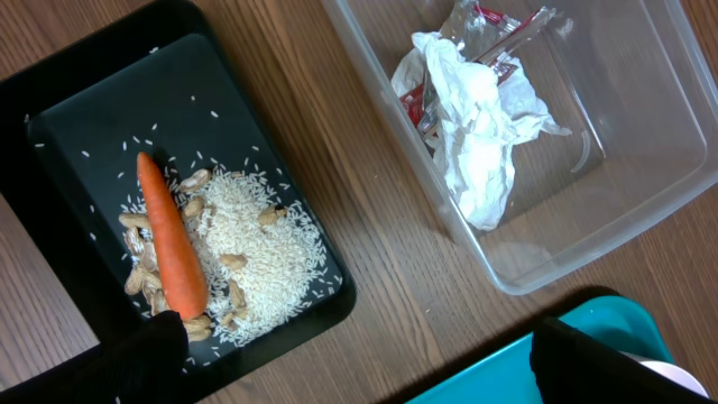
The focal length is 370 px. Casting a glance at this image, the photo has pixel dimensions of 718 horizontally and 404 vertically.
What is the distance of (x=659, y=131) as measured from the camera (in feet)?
0.874

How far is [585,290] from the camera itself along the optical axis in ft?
1.098

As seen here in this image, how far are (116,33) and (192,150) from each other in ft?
0.316

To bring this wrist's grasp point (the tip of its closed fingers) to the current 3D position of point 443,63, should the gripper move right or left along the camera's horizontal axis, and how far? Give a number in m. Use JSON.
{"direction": "right", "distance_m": 0.051}

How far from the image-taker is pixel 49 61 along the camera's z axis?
10.02 inches

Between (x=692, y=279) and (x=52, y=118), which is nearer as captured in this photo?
(x=52, y=118)

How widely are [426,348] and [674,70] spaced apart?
0.914 ft

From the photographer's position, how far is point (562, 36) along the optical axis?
0.311 m

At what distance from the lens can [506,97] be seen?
0.305 metres

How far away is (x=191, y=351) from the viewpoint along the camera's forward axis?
30.9 centimetres

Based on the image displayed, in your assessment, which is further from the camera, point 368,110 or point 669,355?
point 669,355

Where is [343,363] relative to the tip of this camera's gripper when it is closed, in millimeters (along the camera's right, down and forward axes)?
(-14, 108, 228)

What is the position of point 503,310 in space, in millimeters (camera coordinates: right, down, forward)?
(129, 97, 330)

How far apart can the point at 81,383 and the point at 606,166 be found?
385 millimetres

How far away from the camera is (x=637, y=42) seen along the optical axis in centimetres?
25.6

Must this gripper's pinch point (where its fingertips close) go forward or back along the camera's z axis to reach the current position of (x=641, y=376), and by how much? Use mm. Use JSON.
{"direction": "back", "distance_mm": 31}

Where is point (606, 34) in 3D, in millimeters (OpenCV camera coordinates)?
(190, -131, 280)

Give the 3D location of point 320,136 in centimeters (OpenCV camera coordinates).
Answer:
(-3.5, -5.7, 30.8)

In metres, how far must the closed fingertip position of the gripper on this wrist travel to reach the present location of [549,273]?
0.181

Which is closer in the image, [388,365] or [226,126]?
[226,126]

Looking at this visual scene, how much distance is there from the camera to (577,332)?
0.082 metres

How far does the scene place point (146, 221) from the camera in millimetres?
294

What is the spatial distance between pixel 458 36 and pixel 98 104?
297 millimetres

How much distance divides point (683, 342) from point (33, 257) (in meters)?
0.588

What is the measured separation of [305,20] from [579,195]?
0.286 meters
